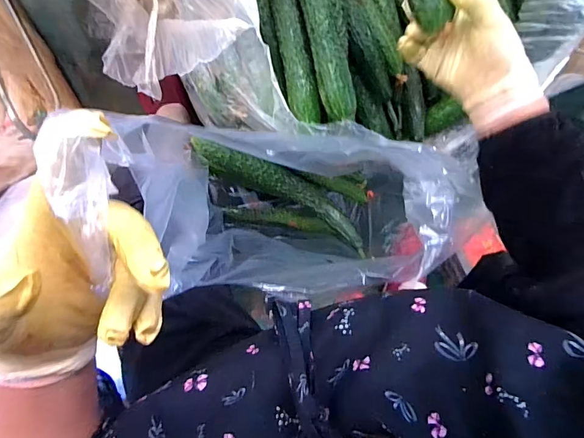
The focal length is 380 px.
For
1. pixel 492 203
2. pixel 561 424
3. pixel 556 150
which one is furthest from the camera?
pixel 492 203

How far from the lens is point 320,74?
469mm

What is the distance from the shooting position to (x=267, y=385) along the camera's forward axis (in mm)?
256

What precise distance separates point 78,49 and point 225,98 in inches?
17.24

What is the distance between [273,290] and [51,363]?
166 mm

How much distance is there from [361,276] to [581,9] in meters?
0.422

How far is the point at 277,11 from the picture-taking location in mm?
479

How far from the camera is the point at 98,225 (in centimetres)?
20.4

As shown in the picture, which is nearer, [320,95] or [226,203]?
[320,95]

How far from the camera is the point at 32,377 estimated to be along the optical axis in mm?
238

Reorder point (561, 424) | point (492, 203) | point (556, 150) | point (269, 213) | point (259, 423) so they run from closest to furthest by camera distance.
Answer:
point (561, 424) < point (259, 423) < point (556, 150) < point (492, 203) < point (269, 213)

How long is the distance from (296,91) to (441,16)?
0.592 feet

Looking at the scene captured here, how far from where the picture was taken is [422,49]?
0.411 m

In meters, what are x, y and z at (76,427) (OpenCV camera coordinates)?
(-0.154, 0.149, 0.272)

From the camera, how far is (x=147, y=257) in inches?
7.70

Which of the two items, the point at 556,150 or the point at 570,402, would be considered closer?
the point at 570,402

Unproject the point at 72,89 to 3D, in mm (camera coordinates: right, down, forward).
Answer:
(-429, -253, 744)

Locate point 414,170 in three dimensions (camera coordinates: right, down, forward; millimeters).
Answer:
(154, -61, 479)

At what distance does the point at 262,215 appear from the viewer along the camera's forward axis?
2.034ft

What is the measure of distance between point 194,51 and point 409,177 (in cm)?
30.7

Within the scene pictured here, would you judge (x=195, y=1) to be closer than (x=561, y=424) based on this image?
No

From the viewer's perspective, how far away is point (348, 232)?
22.68 inches

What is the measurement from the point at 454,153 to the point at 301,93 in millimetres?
254
